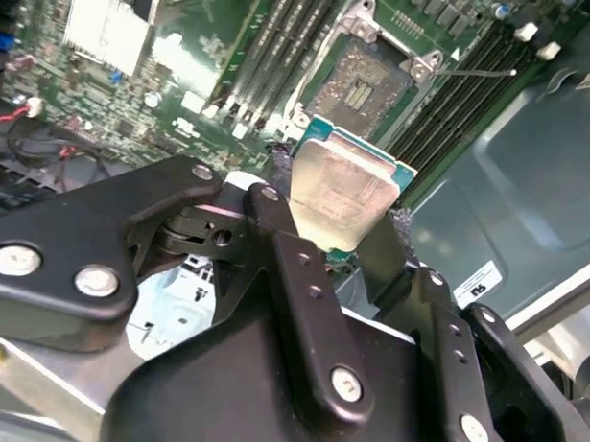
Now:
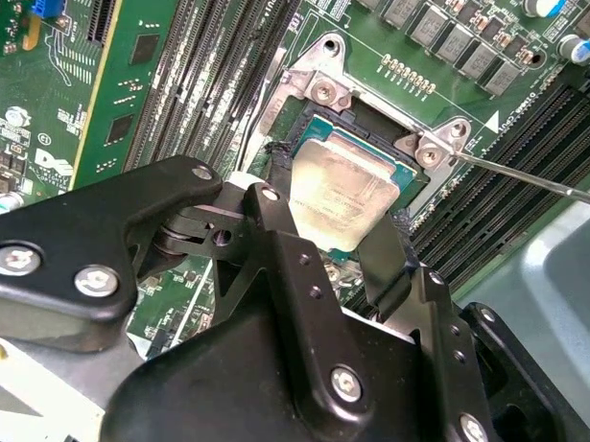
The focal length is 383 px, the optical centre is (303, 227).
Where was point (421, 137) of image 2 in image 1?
[414, 60]
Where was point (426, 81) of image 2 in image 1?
[418, 27]
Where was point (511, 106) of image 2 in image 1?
[466, 44]
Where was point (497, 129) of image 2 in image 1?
[458, 59]
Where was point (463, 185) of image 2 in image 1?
[439, 95]
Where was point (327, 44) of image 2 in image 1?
[364, 3]
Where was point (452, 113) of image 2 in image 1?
[432, 47]
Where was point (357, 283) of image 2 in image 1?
hidden
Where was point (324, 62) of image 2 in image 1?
[362, 13]
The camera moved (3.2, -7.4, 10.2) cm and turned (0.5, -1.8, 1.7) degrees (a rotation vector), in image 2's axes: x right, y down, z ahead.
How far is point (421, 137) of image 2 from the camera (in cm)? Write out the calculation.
In image 1: (414, 60)
Lens distortion: small
Without the rotation = (414, 60) rotated by (-0.5, 1.8, -1.7) degrees = (422, 59)
Disparity in y = 59 - 137 = -78 px
Pixels from centre = 59 - 227 = -168 px
Depth = (focal length × move down - pixels from centre × move ahead) / disparity = (383 × (-7.4) - (-168) × 10.2) / (-78) = (-2834.2 - (-1713.6)) / (-78) = -1120.6 / (-78) = 14.4 cm
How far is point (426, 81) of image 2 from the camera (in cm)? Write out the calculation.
In image 1: (418, 27)
Lens distortion: small
Without the rotation = (418, 27) rotated by (-0.5, 1.8, -1.7) degrees = (425, 26)
Disparity in y = 26 - 81 = -55 px
Pixels from centre = 26 - 227 = -201 px
Depth = (focal length × move down - pixels from centre × move ahead) / disparity = (383 × (-7.4) - (-201) × 10.2) / (-55) = (-2834.2 - (-2050.2)) / (-55) = -784 / (-55) = 14.3 cm
